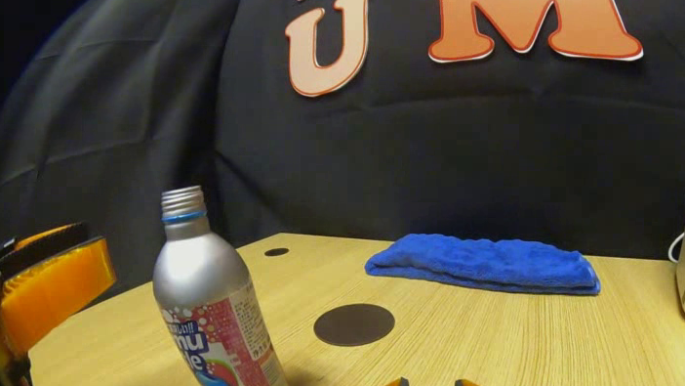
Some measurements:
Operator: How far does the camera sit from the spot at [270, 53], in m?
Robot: The spot at [270, 53] sits about 0.829 metres away.
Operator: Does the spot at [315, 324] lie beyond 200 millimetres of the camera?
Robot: yes
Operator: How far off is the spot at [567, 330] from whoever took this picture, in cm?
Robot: It's 23.2 centimetres away.
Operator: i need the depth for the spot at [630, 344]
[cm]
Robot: Estimated at 17.0 centimetres.
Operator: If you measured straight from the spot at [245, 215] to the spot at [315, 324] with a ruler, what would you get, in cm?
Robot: Around 70.7 centimetres.
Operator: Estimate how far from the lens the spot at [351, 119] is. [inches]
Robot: The spot at [351, 119] sits about 25.6 inches away.
